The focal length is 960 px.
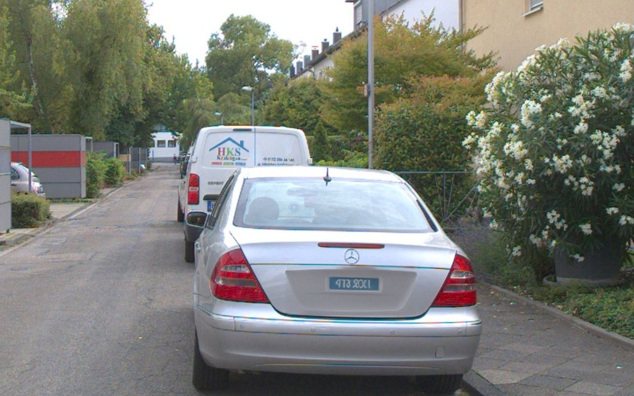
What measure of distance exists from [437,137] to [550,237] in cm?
589

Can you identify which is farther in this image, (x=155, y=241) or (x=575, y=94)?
(x=155, y=241)

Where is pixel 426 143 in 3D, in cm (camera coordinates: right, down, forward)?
(171, -81, 1527)

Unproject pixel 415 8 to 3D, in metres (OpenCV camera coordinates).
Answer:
(3.55, -6.58, 35.01)

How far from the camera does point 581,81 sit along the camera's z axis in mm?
10317

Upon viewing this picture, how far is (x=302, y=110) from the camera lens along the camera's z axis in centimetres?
3525

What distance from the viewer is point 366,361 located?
544 centimetres

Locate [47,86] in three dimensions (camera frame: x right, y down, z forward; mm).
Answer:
(-14064, -5536, 49013)

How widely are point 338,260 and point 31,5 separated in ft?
148

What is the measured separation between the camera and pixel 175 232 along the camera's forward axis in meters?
19.4

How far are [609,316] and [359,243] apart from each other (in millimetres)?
3557

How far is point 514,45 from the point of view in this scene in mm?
21019

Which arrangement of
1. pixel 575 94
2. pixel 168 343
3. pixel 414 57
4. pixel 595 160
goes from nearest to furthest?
1. pixel 168 343
2. pixel 595 160
3. pixel 575 94
4. pixel 414 57

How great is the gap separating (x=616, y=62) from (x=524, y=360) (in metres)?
4.14

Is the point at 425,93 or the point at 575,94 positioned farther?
the point at 425,93

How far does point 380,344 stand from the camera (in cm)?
547

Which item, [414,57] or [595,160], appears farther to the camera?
[414,57]

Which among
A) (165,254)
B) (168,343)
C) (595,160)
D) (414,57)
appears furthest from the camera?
(414,57)

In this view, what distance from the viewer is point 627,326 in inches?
313

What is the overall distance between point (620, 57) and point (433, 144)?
5984 millimetres

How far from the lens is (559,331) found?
8263 mm

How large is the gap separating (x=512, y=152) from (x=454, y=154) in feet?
20.1

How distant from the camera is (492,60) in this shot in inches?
782
